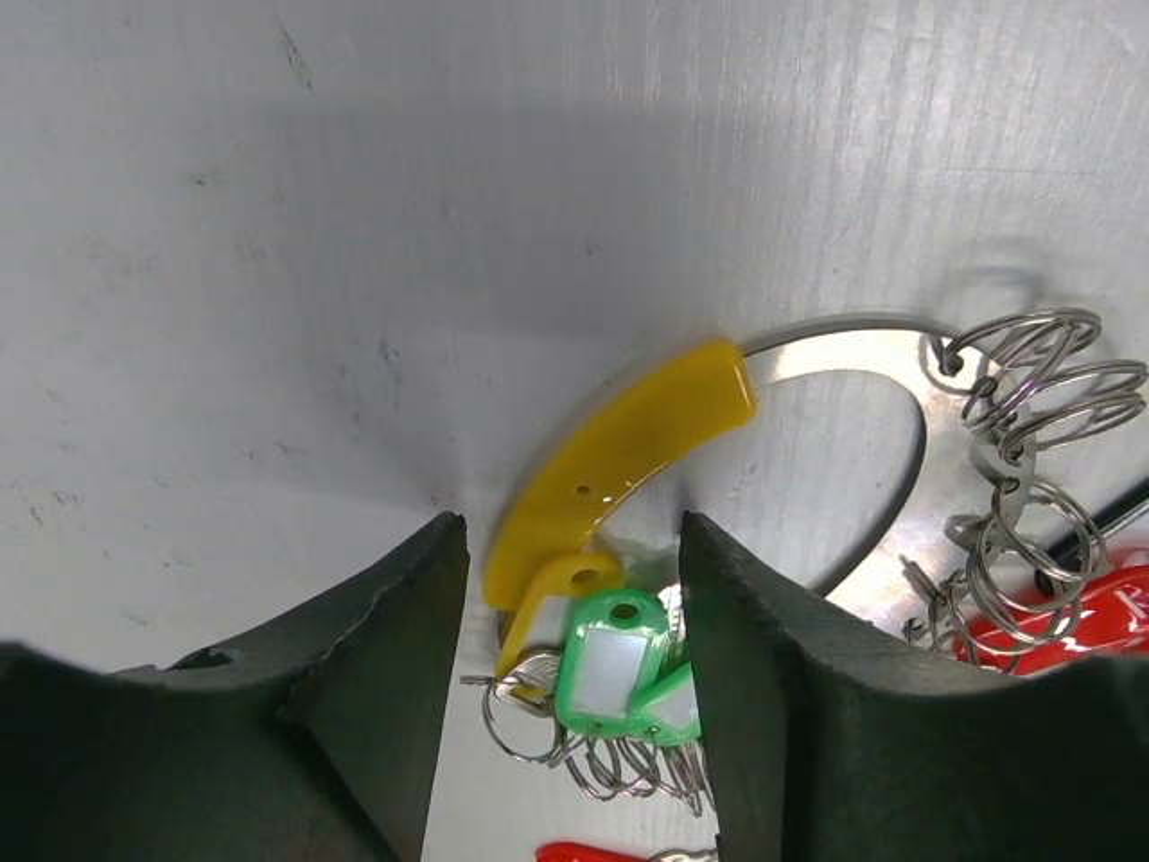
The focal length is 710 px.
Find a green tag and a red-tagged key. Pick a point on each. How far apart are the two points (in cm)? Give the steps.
Green tag: at (620, 629), depth ~ 15.7 cm
Red-tagged key: at (1115, 602), depth ~ 14.7 cm
Difference in the image plane ~ 10.4 cm
Depth difference = 15.7 - 14.7 = 1.0 cm
Straight-line distance = sqrt(difference in the image plane**2 + depth difference**2) = sqrt(10.4**2 + 1.0**2) = 10.4 cm
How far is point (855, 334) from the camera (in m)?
0.123
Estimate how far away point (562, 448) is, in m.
0.140
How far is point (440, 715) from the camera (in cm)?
11.7
